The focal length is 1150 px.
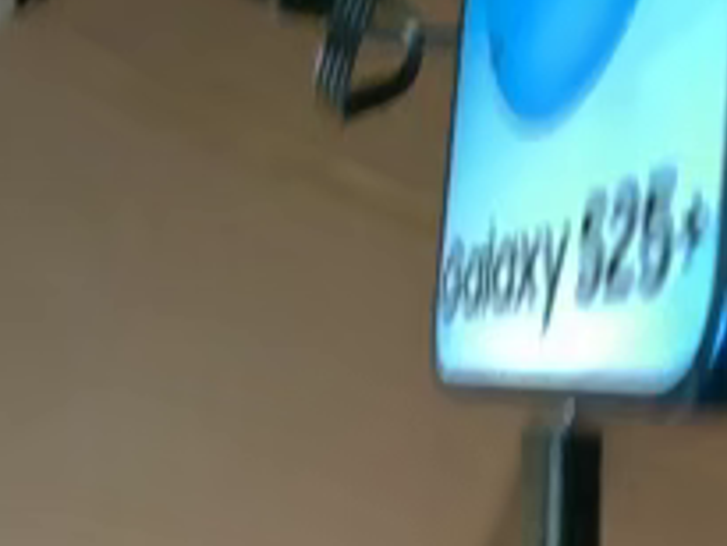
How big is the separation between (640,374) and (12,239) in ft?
2.58

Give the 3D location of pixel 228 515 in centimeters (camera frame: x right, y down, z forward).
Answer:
(-9.6, 17.8, 85.4)

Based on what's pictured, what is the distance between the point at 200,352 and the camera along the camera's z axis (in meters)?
0.85

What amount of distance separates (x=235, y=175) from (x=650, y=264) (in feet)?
2.55

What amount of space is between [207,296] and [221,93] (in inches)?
5.75

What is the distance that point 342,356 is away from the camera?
865 millimetres

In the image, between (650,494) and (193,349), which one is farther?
(193,349)

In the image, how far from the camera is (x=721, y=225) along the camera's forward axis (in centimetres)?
8.0

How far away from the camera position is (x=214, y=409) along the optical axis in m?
0.85

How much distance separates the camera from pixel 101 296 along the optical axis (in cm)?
84.0

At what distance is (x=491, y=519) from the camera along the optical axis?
2.876ft

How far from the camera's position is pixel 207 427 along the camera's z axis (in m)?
0.85

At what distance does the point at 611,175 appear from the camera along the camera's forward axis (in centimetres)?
9.9

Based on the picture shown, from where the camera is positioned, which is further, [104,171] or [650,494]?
[104,171]

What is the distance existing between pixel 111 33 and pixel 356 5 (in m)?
0.61

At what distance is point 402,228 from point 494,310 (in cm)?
75.2

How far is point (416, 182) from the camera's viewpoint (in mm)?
877

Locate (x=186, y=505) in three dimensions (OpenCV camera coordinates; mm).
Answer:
(-125, 169, 851)

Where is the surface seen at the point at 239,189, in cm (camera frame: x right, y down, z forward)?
(-8.6, -5.9, 85.6)

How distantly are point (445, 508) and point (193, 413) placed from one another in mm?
201
